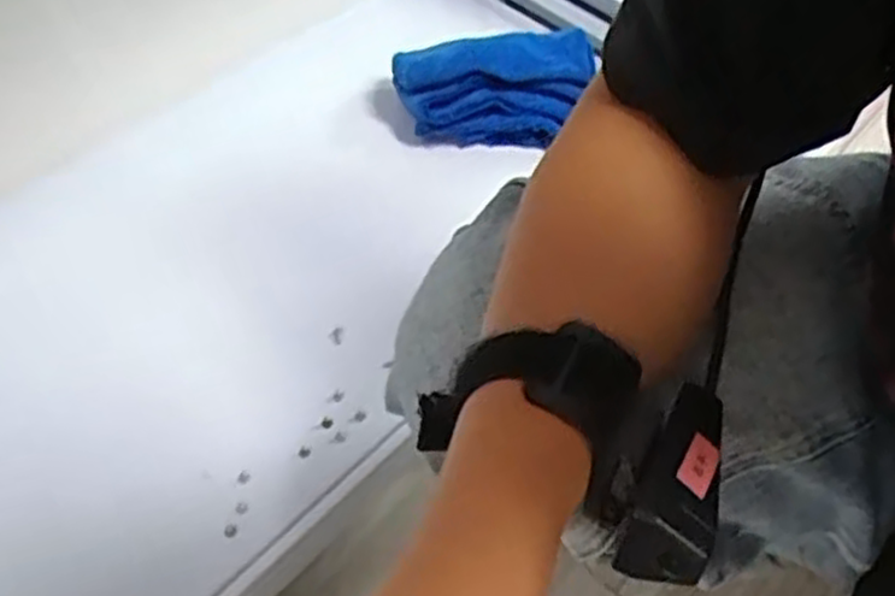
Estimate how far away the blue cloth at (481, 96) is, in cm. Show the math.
Edge pixels: (393, 86), (595, 72)
Real size ≈ 18.3 cm
Size in the image = √((595 - 393)² + (86 - 72)²) = 202 px
Focal length ≈ 880 px
Depth = focal length · real size / size in the image = 880 · 18.3 / 202 = 79.7 cm
